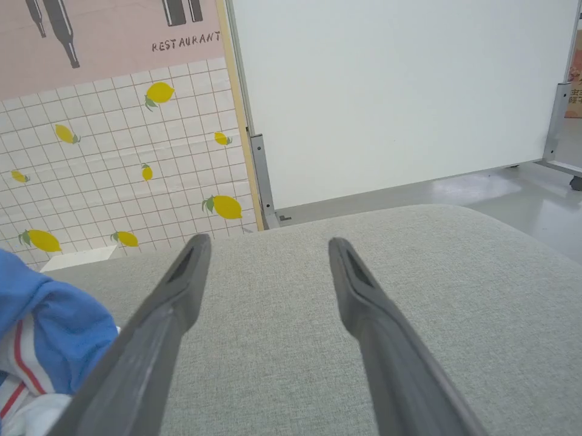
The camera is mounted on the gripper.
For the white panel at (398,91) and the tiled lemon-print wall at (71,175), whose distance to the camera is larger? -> the white panel
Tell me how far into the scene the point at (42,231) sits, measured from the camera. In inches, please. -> 32.7 in
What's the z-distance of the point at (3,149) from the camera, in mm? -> 715 mm
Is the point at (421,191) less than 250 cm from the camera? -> yep
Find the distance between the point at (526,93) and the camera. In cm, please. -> 112.5 cm
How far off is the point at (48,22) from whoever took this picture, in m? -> 0.624 m
